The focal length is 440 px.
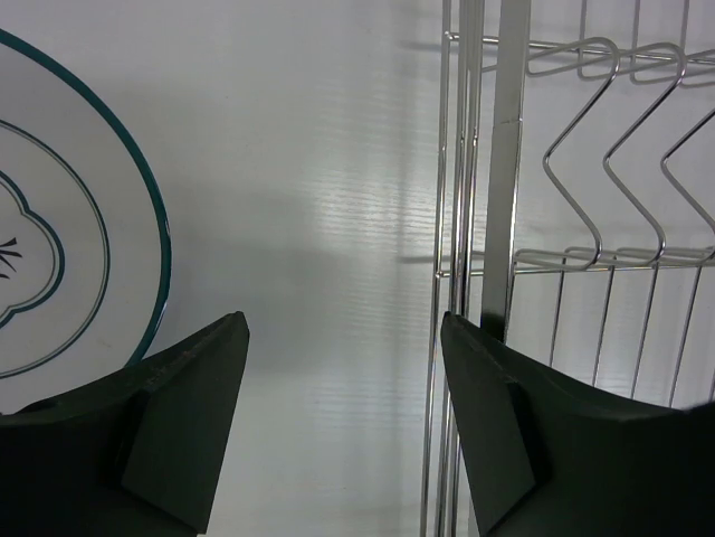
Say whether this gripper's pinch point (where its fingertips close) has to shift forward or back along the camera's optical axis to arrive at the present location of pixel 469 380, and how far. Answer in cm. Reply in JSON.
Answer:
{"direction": "back", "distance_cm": 3.2}

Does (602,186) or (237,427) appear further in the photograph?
(602,186)

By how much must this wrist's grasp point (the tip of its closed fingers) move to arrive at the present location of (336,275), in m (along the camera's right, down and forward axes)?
(-0.006, -0.015, 0.081)

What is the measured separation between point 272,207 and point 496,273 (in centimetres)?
12.5

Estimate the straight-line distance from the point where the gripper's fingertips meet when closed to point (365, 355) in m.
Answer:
0.097

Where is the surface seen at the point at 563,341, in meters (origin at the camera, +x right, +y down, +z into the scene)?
(0.125, 0.045, 0.269)

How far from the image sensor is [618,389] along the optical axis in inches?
11.22

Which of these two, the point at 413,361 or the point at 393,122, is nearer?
the point at 393,122

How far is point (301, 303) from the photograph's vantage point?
0.748ft

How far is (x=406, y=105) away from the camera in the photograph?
22.2 centimetres

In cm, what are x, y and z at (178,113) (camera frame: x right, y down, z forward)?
(-8.4, -7.1, 20.0)

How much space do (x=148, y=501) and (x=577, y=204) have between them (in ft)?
0.827

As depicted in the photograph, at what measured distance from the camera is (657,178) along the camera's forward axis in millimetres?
264

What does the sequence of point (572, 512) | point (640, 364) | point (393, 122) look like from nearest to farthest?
point (572, 512) → point (393, 122) → point (640, 364)

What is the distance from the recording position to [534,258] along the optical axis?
25.4 cm

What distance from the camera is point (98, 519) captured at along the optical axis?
70 mm

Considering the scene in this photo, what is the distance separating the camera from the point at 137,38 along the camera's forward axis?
0.191 metres

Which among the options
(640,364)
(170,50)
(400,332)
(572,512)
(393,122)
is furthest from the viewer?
(640,364)

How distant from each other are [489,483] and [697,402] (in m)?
0.291

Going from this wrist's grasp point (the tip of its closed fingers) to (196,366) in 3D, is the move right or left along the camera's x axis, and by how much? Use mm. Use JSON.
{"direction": "left", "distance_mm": 33}

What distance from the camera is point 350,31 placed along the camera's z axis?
210mm

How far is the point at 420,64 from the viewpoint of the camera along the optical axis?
0.220m

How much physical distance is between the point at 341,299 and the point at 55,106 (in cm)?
15.5

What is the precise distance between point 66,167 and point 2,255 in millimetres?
48

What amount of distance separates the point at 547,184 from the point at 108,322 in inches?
9.51

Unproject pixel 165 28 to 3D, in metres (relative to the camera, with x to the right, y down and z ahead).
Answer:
(-0.087, -0.107, 0.193)

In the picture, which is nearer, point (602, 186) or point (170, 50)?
point (170, 50)
